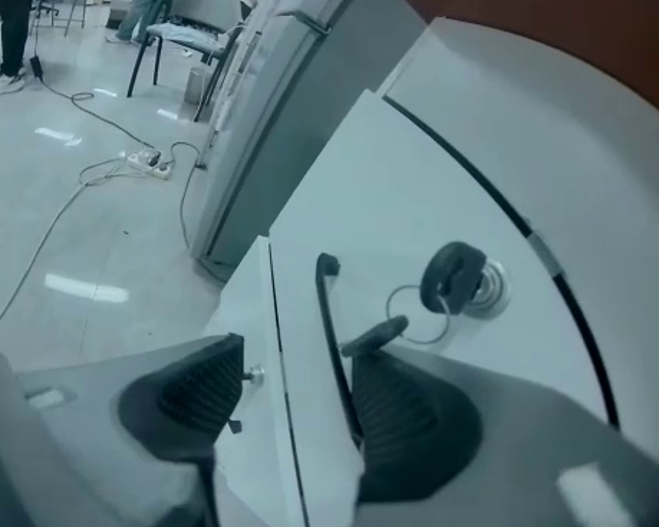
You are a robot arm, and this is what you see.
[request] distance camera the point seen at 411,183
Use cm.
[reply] About 11.3 centimetres.
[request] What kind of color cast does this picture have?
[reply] The picture has a cool, bluish-green tint.
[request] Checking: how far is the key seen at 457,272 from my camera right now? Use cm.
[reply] 7.4 centimetres.
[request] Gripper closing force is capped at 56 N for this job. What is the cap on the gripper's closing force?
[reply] 56 N
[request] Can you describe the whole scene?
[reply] A gripper with dark ribbed fingertips is close to a white cabinet front that has a black handle and a key in its lock. Behind it, cables and a power strip lie on a shiny pale floor. A chair and parts of people's legs are visible in the background.
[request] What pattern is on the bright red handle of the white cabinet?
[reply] The handle is plain black, not red.
